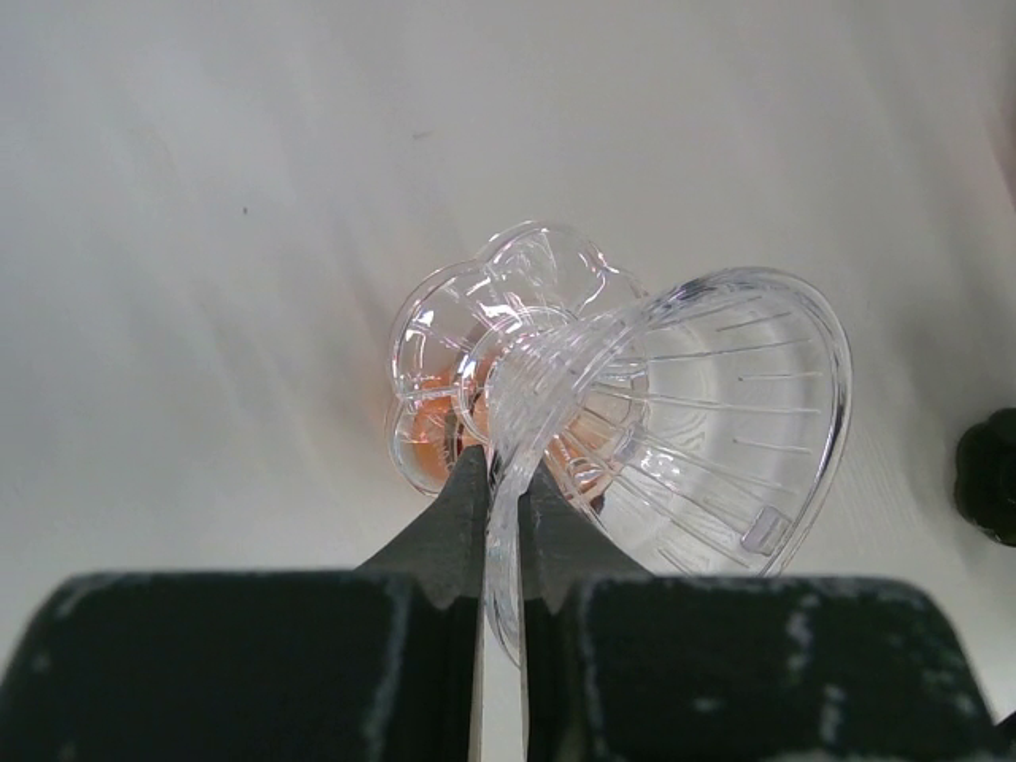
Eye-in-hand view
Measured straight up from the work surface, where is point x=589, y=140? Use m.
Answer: about 0.000 meters
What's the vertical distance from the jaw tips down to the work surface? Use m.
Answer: about 0.210 meters
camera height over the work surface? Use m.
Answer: about 0.356 meters
